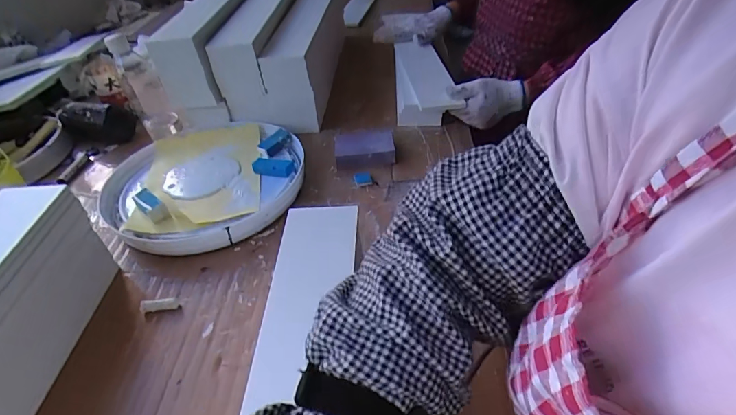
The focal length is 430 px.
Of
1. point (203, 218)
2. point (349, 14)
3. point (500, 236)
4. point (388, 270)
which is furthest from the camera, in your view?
point (349, 14)

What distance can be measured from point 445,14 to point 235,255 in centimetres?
81.6

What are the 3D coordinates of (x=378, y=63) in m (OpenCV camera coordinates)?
(0.028, -0.379, 1.131)

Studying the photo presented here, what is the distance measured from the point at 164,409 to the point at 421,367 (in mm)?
325

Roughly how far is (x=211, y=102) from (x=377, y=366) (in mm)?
684

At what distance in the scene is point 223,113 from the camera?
80.9 centimetres

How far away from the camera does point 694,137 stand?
0.574 feet

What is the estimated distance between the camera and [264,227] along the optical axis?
61.3 cm

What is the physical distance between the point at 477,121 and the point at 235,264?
502 millimetres

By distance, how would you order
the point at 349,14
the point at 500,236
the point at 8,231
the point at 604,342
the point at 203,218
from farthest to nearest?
1. the point at 349,14
2. the point at 203,218
3. the point at 8,231
4. the point at 500,236
5. the point at 604,342

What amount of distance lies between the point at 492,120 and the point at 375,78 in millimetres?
471

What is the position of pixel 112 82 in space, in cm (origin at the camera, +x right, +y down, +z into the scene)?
(-52.1, -25.6, 87.7)

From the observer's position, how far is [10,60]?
3.600ft

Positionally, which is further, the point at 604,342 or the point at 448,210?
the point at 448,210

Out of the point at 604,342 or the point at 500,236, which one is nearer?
the point at 604,342

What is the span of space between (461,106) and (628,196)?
1.936 ft

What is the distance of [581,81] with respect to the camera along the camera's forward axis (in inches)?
8.95

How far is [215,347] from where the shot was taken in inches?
19.06

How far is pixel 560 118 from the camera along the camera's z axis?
0.230 meters

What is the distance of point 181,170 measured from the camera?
709mm

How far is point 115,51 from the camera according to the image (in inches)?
28.75

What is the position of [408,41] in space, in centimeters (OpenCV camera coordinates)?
(9.6, -39.1, 101.2)
